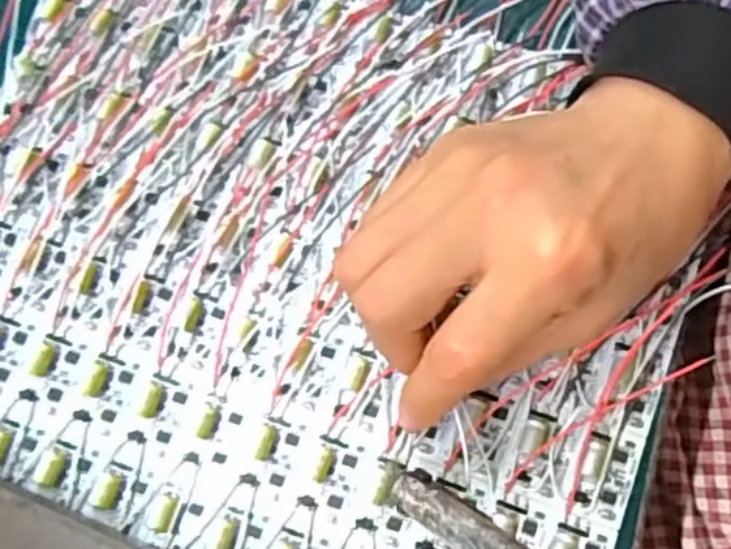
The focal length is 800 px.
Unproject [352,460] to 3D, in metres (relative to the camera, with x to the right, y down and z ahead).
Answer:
(-0.005, 0.067, 0.279)

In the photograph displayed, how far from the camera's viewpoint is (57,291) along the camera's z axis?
311mm

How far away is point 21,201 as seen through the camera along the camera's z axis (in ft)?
1.082

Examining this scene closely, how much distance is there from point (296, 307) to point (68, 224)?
0.098m

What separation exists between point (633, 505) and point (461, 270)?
4.46 inches

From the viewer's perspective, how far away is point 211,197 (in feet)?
1.058

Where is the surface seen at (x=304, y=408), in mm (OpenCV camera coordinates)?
(-22, 49, 287)

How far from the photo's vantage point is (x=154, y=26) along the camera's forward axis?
353 mm

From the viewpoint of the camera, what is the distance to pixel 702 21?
261mm

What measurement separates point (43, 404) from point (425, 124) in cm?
18.0

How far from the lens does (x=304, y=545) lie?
269 mm

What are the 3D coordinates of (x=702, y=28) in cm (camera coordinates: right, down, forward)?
(10.8, -7.8, 26.1)

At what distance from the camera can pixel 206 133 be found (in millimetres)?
328

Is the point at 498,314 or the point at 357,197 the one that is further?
the point at 357,197

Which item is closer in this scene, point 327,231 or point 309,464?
point 309,464

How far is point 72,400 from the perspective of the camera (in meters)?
0.296

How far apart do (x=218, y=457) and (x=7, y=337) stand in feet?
0.313

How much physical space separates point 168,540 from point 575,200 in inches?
7.01

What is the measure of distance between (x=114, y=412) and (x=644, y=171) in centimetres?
20.0

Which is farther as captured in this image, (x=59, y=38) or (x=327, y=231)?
(x=59, y=38)

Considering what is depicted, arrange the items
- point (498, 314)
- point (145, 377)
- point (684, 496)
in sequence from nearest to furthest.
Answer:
point (498, 314), point (145, 377), point (684, 496)

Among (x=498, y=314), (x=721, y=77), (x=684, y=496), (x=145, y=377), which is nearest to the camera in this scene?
(x=498, y=314)

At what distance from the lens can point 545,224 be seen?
0.211 meters
